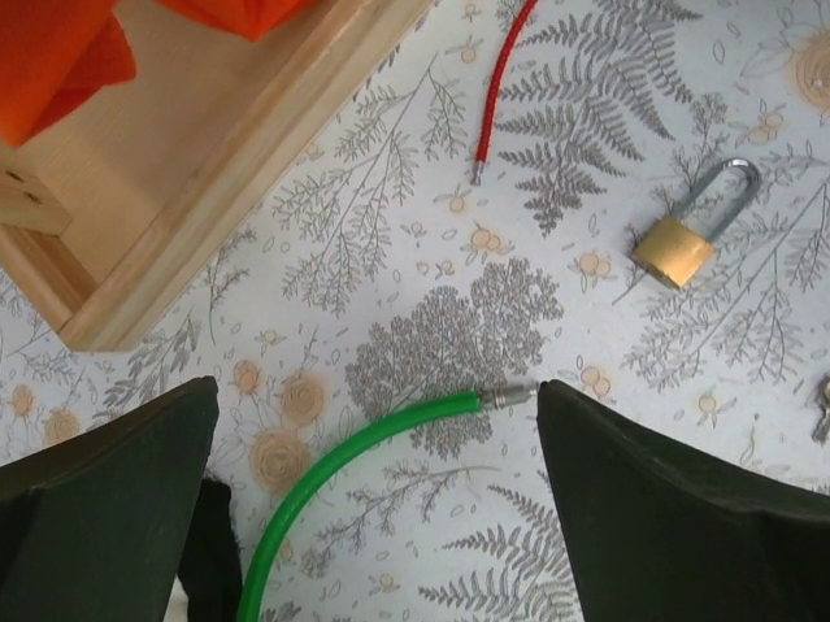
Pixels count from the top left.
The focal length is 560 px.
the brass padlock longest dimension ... 3.1 in.
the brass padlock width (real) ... 1.0 in.
